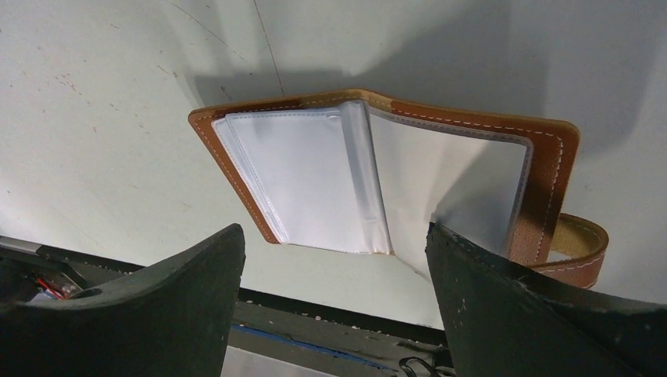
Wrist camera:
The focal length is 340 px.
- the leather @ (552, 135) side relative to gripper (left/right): right
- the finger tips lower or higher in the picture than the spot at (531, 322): higher
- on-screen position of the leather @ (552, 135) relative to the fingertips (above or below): above
